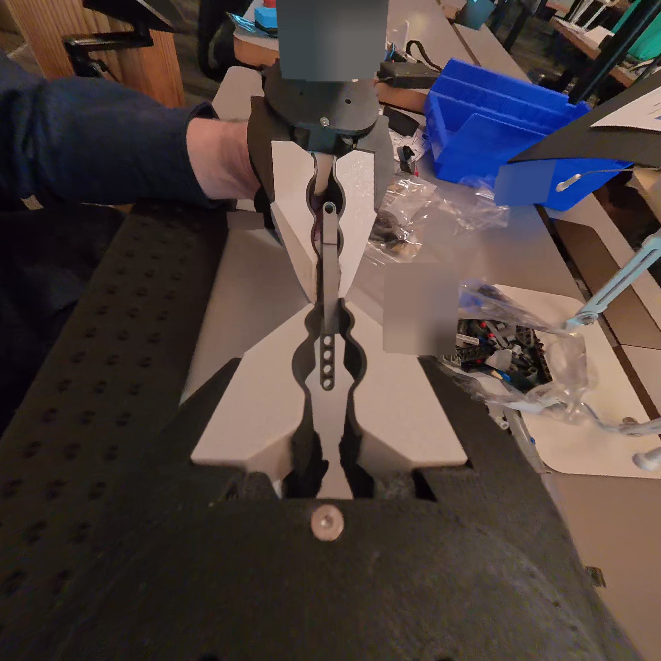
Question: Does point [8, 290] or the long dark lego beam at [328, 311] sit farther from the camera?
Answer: point [8, 290]

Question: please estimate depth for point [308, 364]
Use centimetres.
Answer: 10.5 centimeters

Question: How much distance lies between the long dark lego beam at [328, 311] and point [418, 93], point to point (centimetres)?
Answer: 66.1 centimeters

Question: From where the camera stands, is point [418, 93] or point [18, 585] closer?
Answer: point [18, 585]

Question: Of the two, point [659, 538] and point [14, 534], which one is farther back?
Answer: point [659, 538]

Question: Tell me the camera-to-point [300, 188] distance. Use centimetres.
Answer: 16.1 centimeters

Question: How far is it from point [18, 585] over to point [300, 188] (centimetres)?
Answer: 26.6 centimeters

